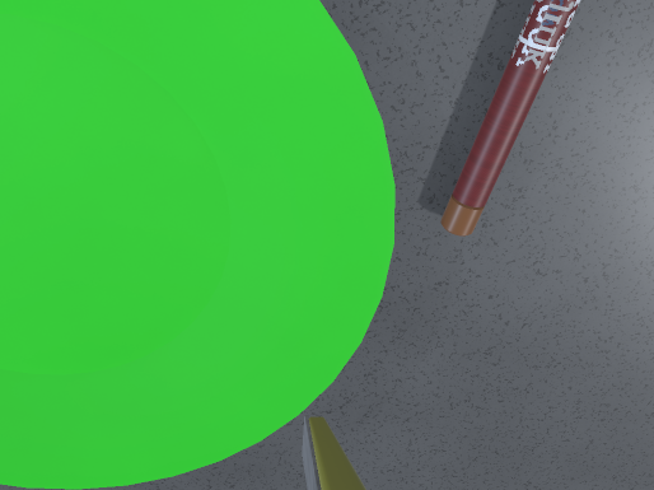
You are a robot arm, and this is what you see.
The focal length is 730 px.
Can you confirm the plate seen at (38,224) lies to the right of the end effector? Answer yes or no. No
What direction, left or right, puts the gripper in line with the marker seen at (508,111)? Right, I think.
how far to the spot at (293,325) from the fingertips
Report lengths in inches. That's about 5.4 inches.
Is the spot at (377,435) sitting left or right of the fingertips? Right, I think.
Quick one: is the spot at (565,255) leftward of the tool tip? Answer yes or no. No
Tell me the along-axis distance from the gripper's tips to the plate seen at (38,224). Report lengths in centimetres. About 12.1 centimetres.
